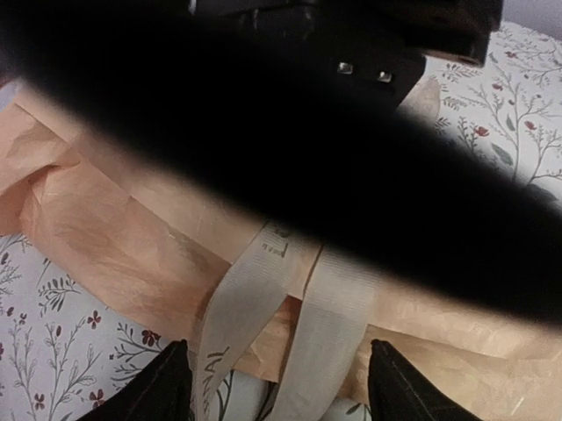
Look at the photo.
TCP correction for the peach-tan paper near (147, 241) (centimetres; use signs: + is right and down)	-7.4, -0.3
forward distance from fingertips along the gripper's pointing direction to the peach-tan paper (centimetres)	6.9
